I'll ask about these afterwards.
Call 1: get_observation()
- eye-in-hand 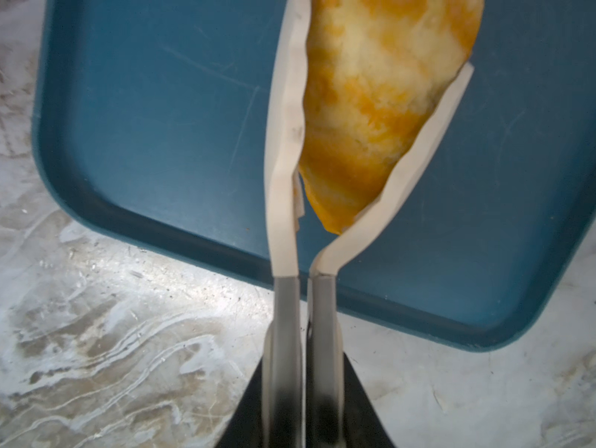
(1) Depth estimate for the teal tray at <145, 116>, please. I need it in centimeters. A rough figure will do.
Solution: 12
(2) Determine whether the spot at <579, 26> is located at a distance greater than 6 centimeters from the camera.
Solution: yes
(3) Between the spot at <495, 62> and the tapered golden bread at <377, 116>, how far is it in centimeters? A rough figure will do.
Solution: 8
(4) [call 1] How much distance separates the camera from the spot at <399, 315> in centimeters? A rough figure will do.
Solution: 14
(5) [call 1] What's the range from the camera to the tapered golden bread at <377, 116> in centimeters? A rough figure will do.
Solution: 9
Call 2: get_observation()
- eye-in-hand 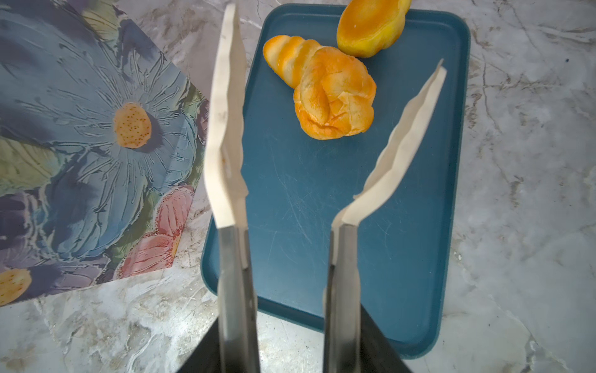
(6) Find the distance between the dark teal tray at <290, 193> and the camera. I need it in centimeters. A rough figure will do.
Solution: 26
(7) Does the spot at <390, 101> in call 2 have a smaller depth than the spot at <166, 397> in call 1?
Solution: no
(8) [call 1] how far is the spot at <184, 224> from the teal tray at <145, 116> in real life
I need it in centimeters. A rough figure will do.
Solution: 5
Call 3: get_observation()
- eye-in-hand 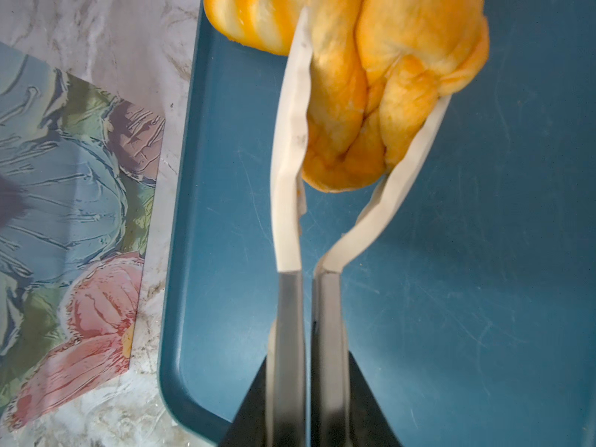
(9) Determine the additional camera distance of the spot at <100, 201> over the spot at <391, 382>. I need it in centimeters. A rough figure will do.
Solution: 3
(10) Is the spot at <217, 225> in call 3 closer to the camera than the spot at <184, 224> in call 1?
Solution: no
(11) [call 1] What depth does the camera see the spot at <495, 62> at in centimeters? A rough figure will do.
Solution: 12
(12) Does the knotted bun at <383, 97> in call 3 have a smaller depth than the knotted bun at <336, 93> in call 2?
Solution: yes
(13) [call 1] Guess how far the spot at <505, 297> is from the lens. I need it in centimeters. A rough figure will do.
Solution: 15
